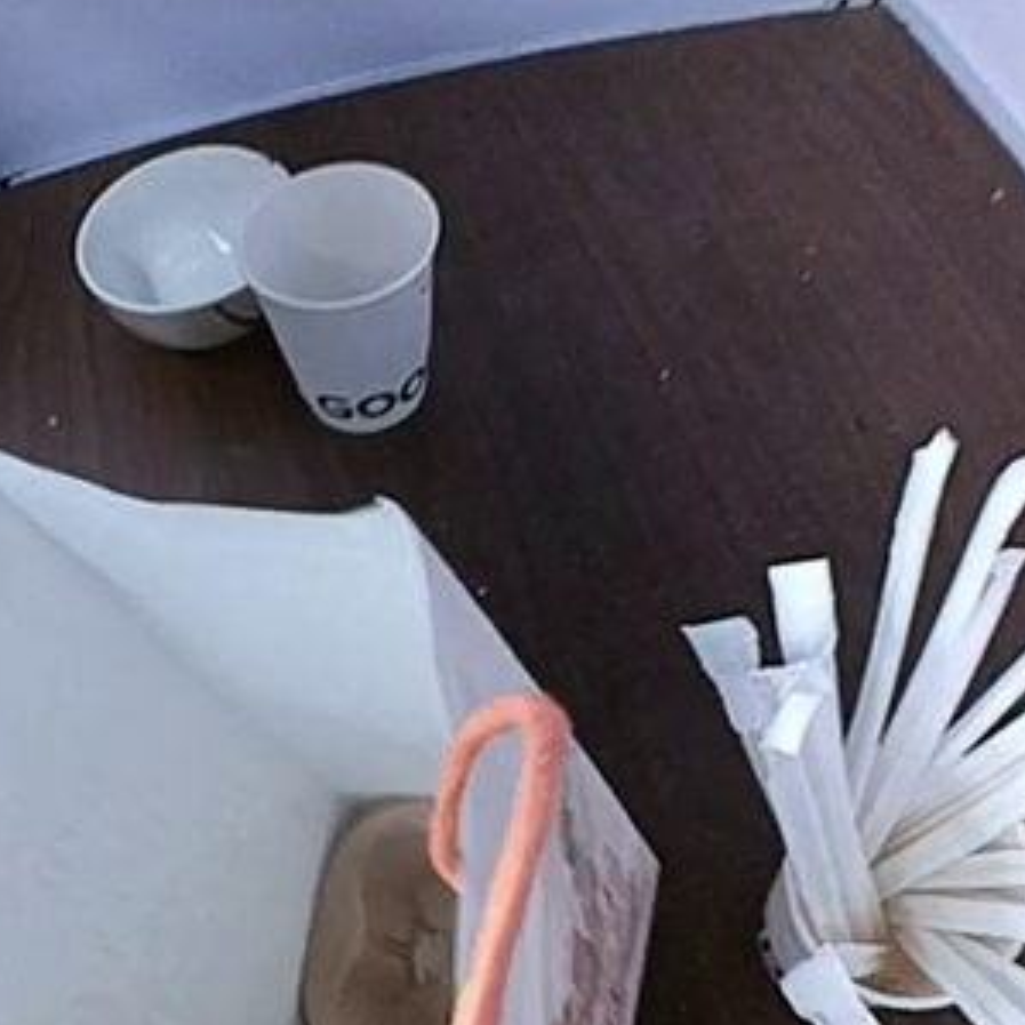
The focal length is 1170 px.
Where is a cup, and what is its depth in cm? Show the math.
Position in the image: (341, 241)
Opposite edges: (325, 421), (347, 164)
Size in the image = √((347 − 325)² + (421 − 164)²) = 258 px
True size ≈ 12.2 cm
Distance from the camera = focal length × true size ÷ size in the image = 1170 × 12.2 ÷ 258 = 55.3 cm
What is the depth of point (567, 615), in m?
0.51
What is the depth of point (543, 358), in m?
0.58
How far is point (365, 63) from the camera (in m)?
0.75
